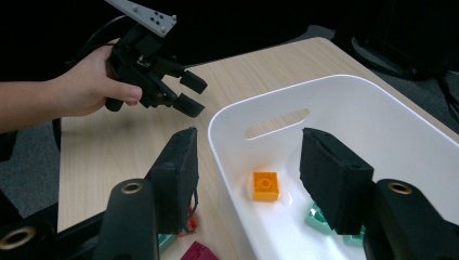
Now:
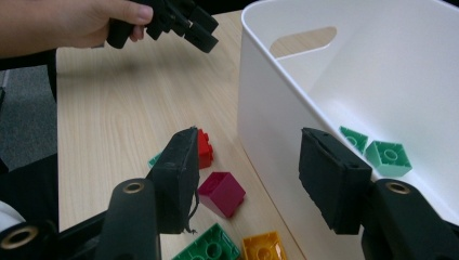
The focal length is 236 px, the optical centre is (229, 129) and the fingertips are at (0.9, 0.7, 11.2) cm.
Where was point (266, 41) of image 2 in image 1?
[240, 130]
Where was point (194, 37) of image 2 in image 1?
[181, 107]
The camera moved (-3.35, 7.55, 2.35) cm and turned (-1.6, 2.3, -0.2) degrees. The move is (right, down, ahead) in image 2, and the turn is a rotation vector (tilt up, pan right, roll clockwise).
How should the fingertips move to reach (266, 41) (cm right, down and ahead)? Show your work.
Same point in image 1: (240, 130)
Lens distortion: small
With the camera's turn undone = (240, 130) rotated by (1.6, -2.3, 0.2) degrees = (231, 123)
Parallax in y = 123 − 41 = 82 px
Pixels from centre = 123 − 129 = -6 px
Depth = (focal length × move down − pixels from centre × move ahead) / parallax = (236 × 7.55 − (-6) × 2.35) / 82 = (1781.8 − (-14.1)) / 82 = 1795.9 / 82 = 21.9 cm
Right of the camera = (x − centre x) × depth / focal length = (266 − 229) × 21.9 / 236 = 3.4 cm
Down from the camera = (y − centre y) × depth / focal length = (41 − 129) × 21.9 / 236 = -8.2 cm
Offset = (right, down, depth) − fingertips = (3.4, -8.2, 21.9) − (0.9, 0.7, 11.2) = (2.5, -8.9, 10.7) cm
Between the fingers? no
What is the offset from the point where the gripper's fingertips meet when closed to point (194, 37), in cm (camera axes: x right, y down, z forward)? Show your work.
Same point in image 1: (181, 107)
Lens distortion: small
With the camera's turn undone = (181, 107) rotated by (1.6, -2.3, 0.2) degrees = (171, 100)
Parallax in y = 100 − 37 = 63 px
Pixels from centre = 100 − 129 = -29 px
Depth = (focal length × move down − pixels from centre × move ahead) / parallax = (236 × 7.55 − (-29) × 2.35) / 63 = (1781.8 − (-68.15)) / 63 = 1849.95 / 63 = 29.4 cm
Right of the camera = (x − centre x) × depth / focal length = (194 − 229) × 29.4 / 236 = -4.4 cm
Down from the camera = (y − centre y) × depth / focal length = (37 − 129) × 29.4 / 236 = -11.5 cm
Offset = (right, down, depth) − fingertips = (-4.4, -11.5, 29.4) − (0.9, 0.7, 11.2) = (-5.3, -12.2, 18.2) cm
Between the fingers? no
